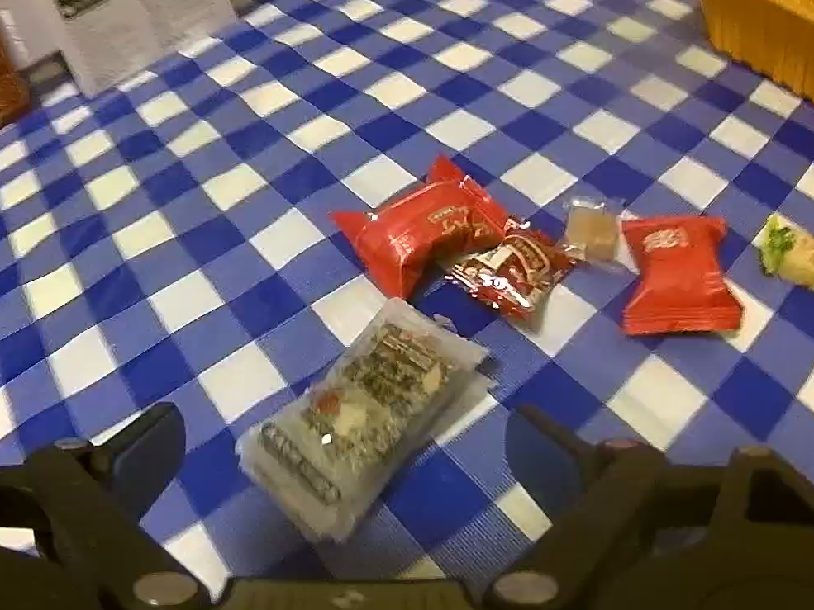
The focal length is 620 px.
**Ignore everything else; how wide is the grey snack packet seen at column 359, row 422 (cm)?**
4.1 centimeters

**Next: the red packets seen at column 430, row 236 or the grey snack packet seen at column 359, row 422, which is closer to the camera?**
the grey snack packet

